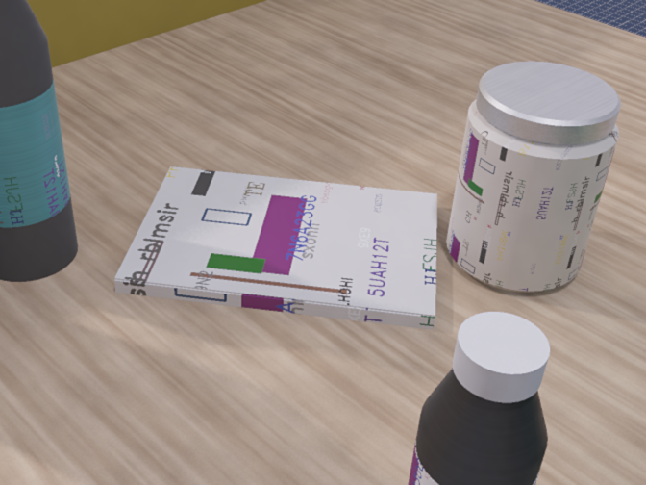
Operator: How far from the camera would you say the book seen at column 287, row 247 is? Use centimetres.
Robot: ~52.9 cm
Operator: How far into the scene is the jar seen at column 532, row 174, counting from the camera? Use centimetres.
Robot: ~46.7 cm
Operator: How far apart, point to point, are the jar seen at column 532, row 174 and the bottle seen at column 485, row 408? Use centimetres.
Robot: ~21.3 cm
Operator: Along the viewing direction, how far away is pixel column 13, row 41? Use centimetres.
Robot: ~42.8 cm
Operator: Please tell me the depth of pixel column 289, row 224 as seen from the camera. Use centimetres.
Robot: ~54.9 cm
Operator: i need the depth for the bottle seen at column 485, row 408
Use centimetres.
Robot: ~28.4 cm
